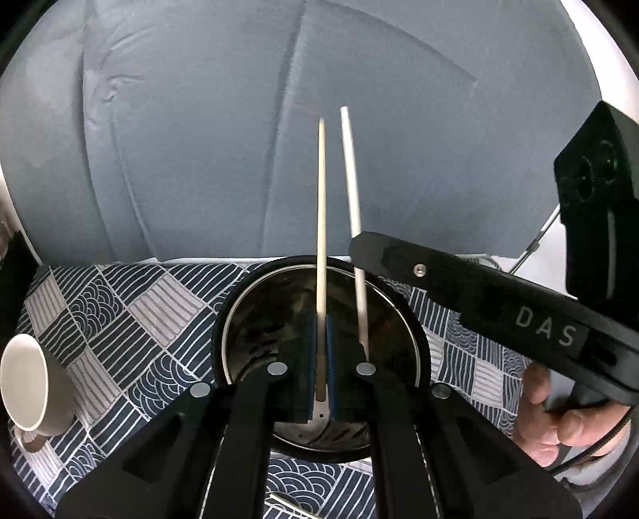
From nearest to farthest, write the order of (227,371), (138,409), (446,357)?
1. (227,371)
2. (138,409)
3. (446,357)

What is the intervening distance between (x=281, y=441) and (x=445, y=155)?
1.060ft

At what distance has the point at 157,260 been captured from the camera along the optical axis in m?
0.28

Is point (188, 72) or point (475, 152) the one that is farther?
point (475, 152)

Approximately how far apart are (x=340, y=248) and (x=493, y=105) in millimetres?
305

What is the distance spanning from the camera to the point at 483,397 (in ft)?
0.88

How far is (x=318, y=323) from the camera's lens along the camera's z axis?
119 mm

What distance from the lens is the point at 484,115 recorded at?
0.22m

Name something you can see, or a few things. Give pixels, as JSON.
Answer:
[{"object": "white mug", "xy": [28, 385]}]

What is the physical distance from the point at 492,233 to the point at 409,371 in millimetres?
484

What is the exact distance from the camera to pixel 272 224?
28.9 centimetres

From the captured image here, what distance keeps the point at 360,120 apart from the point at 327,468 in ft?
1.12

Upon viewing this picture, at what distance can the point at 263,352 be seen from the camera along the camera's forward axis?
0.12 metres

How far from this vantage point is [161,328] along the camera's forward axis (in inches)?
8.94

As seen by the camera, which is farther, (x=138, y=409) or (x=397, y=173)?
(x=397, y=173)

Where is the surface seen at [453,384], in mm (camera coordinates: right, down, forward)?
(188, 173, 273)

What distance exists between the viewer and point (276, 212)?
0.28 metres

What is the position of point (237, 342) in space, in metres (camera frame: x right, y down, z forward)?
(-0.038, 0.038, 0.104)
